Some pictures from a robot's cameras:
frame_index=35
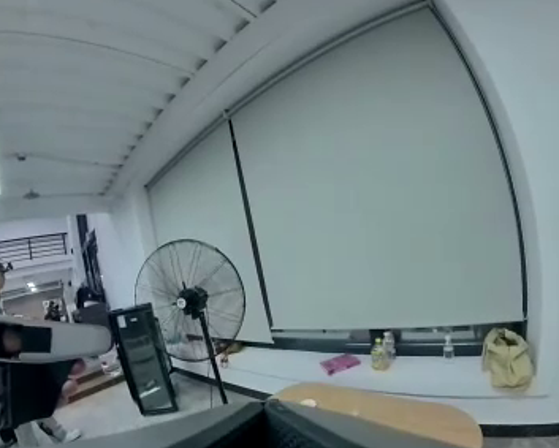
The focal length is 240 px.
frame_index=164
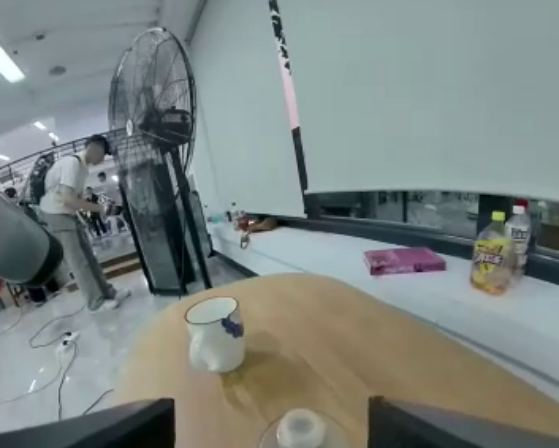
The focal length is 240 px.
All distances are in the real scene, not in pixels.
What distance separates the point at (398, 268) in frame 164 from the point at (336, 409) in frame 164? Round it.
The point at (398, 268) in frame 164 and the point at (336, 409) in frame 164 sit about 58 centimeters from each other.
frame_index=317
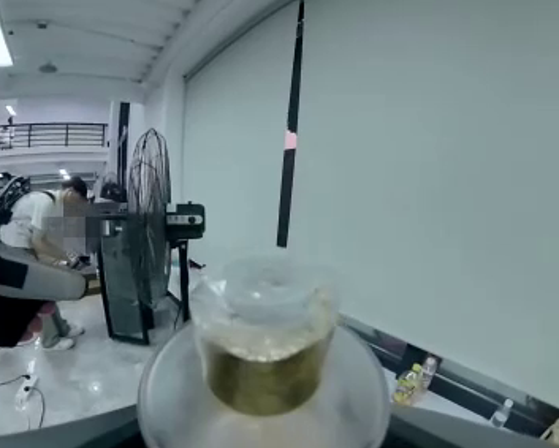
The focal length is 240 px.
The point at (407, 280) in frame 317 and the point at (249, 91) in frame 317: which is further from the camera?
Ranking the point at (407, 280) in frame 317 and the point at (249, 91) in frame 317 by depth, the farther comes out as the point at (249, 91) in frame 317.
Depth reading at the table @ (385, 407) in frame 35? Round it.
The distance between the camera and the table @ (385, 407) in frame 35 comes out to 79 centimeters.
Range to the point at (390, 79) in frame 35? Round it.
Measured from the camera, the point at (390, 79) in frame 35 is 139 centimeters away.
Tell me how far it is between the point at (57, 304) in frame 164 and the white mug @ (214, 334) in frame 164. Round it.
In the real scene, the point at (57, 304) in frame 164 and the white mug @ (214, 334) in frame 164 are separated by 298 centimeters, point to point.
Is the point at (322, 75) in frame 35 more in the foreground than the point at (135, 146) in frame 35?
Yes.
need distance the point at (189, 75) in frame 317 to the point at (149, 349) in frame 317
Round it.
In the real scene, the point at (189, 75) in frame 317 and the point at (149, 349) in frame 317 are separated by 284 centimeters, point to point.
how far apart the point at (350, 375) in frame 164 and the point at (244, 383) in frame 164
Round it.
Taking depth into account, the point at (350, 375) in frame 164 and the point at (244, 383) in frame 164 are 14 centimeters apart.
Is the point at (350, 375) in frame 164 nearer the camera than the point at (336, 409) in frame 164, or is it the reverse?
Comparing the point at (350, 375) in frame 164 with the point at (336, 409) in frame 164, the nearer to the camera is the point at (336, 409) in frame 164.
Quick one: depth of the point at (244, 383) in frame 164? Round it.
The range from the camera to the point at (244, 383) in frame 164 is 27 centimeters.
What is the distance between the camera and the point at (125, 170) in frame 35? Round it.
The depth of the point at (125, 170) in frame 35 is 299 centimeters.
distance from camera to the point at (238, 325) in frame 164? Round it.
Looking through the camera, the point at (238, 325) in frame 164 is about 30 centimeters away.
